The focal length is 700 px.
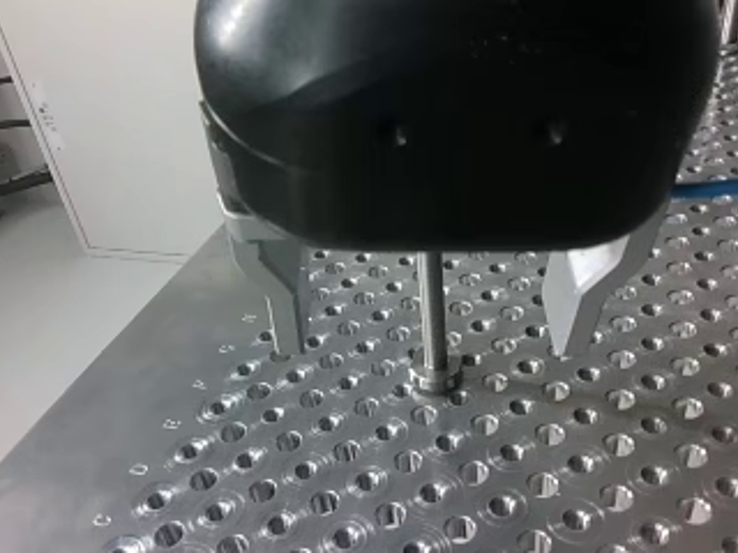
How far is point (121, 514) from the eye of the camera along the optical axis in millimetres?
209

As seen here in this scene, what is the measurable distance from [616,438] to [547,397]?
2.7 cm

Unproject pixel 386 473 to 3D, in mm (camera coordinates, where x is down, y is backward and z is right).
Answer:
(60, -212, 5)

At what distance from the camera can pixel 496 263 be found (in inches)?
11.76

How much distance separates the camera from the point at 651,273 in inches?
11.13

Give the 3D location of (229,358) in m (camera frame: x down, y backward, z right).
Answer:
(0.031, -0.265, -0.053)

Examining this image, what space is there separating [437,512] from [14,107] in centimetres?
193.4

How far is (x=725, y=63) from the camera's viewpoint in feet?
1.524

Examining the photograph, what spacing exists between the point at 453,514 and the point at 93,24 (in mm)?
1419

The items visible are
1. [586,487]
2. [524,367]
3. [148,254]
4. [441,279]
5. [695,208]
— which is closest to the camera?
[586,487]

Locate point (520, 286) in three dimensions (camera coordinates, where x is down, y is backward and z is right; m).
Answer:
(0.004, -0.286, 0.062)

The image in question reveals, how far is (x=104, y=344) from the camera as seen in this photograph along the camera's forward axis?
144.5 cm

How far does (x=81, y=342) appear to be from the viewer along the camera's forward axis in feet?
4.782

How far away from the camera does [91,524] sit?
20.7 cm

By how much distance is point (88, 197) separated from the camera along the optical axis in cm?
164.3

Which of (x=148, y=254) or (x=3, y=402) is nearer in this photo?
(x=3, y=402)

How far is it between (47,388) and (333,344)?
1256 mm

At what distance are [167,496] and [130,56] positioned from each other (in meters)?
1.347

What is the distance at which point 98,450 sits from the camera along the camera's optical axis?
23.2 cm

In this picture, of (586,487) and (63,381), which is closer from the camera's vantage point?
(586,487)

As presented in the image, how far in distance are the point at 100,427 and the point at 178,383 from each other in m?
0.030

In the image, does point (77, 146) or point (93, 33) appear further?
point (77, 146)

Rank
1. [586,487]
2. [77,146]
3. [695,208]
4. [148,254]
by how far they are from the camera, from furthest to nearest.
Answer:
[148,254] > [77,146] > [695,208] > [586,487]
